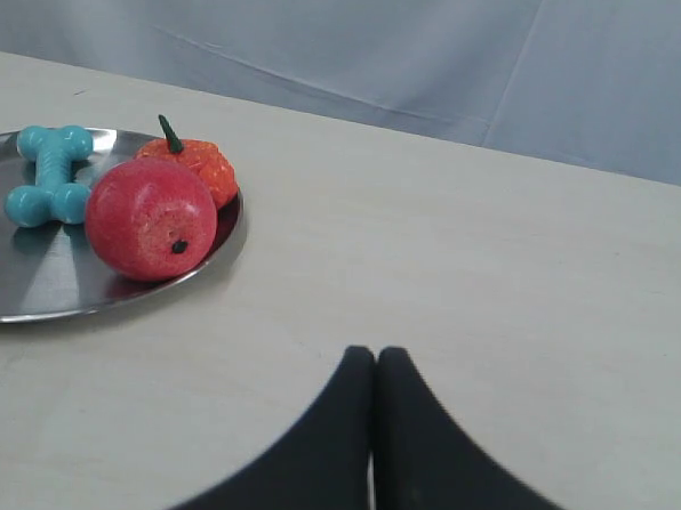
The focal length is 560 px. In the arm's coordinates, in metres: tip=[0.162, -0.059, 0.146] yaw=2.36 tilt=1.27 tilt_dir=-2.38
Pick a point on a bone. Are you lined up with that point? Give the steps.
Bone: at (51, 172)
Where the gripper would land, going straight down: below the image
Gap right in the image: about -0.227 m
Gap up in the image: about 0.312 m
Image right, in the arm's axes = (cos(yaw), sin(yaw)) = (cos(2.36), sin(2.36)) = (-0.710, 0.704)
Image up, in the arm's axes = (-sin(yaw), cos(yaw)) = (-0.704, -0.710)
Move = gap right * image right + gap up * image up = -0.227 * (-0.710, 0.704) + 0.312 * (-0.704, -0.710) = (-0.058, -0.381) m
New position = tip + move = (0.162, -0.059) + (-0.058, -0.381) = (0.104, -0.440) m
Length of the move = sqrt((-0.058)^2 + (-0.381)^2) = 0.385 m
Lined up (within 0.02 m)? 0.385 >= 0.02, so no
